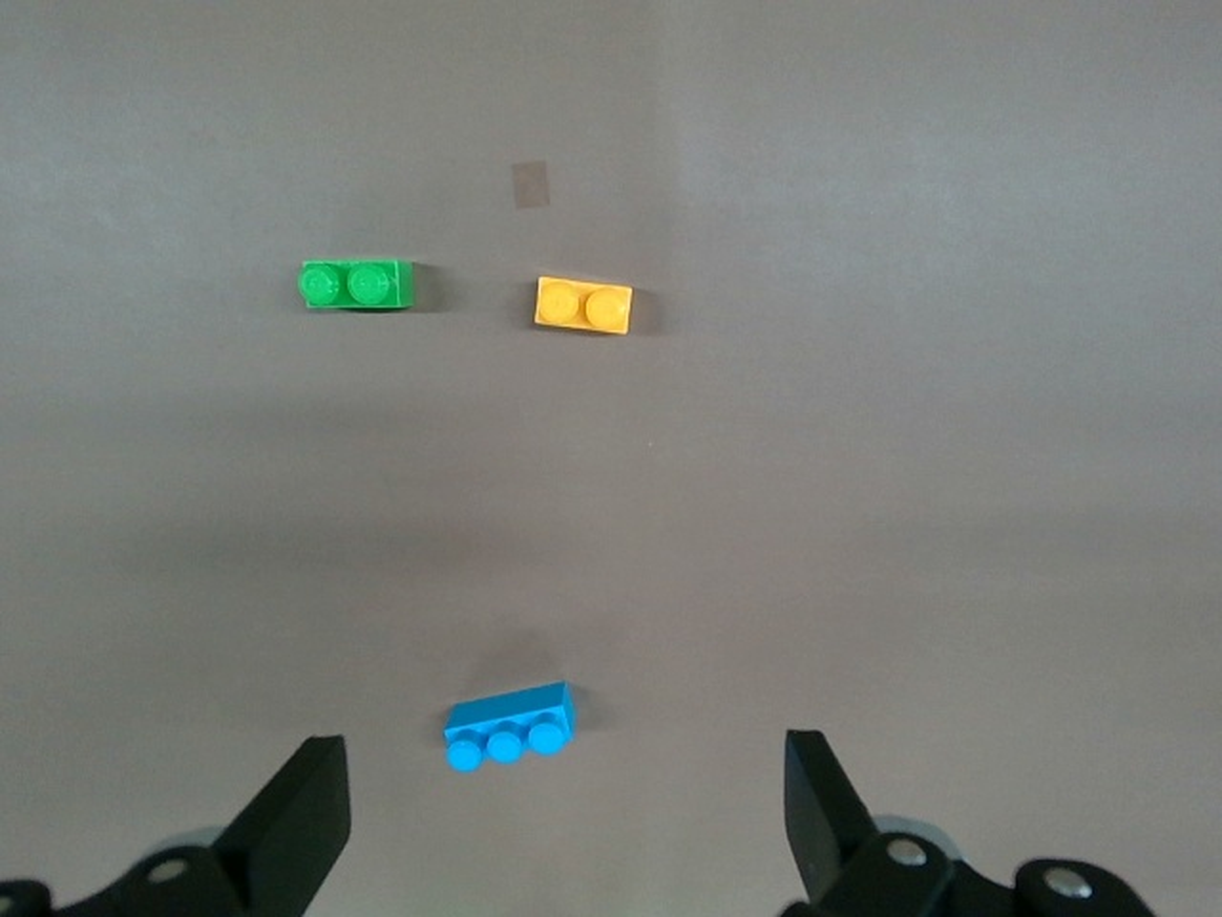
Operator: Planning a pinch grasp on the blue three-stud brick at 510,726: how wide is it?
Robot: Approximately 55 millimetres
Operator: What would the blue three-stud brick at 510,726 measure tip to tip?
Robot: Approximately 101 millimetres
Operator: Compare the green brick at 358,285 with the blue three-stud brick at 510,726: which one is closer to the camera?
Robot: The green brick
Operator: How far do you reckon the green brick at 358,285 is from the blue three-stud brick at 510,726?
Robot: Approximately 339 millimetres
